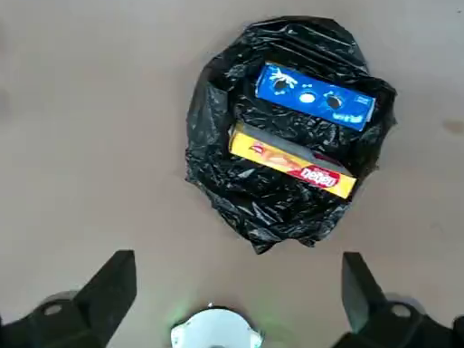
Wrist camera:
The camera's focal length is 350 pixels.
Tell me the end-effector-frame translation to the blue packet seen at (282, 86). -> 36 millimetres to the right; 88 millimetres up; 372 millimetres forward
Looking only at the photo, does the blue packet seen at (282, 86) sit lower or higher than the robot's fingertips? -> higher
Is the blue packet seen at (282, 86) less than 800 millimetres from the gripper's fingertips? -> yep
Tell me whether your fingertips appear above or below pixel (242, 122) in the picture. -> below
